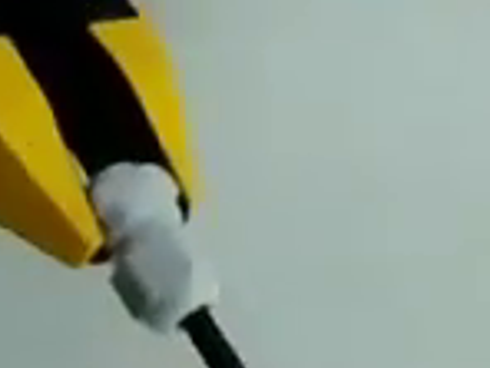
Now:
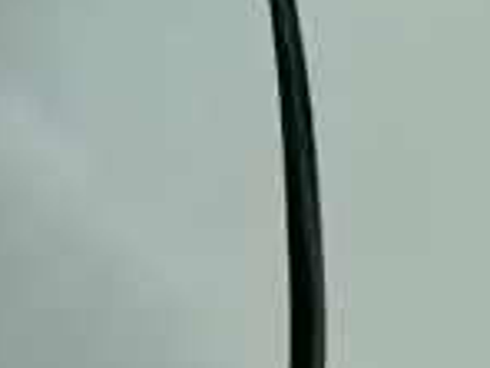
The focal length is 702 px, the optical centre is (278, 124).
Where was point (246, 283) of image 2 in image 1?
[343, 336]
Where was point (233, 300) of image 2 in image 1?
[332, 346]
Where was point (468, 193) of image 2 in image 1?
out of view
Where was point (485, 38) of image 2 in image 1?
out of view
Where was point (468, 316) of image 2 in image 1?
out of view
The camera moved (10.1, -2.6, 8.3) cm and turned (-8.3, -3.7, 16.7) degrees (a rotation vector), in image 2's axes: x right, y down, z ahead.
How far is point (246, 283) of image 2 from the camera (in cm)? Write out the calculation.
Match in image 1: (343, 336)
Lens distortion: too large to triangulate
Depth ≈ 31.2 cm
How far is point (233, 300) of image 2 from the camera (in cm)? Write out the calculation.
Match in image 1: (332, 346)
Lens distortion: too large to triangulate
Depth ≈ 30.6 cm
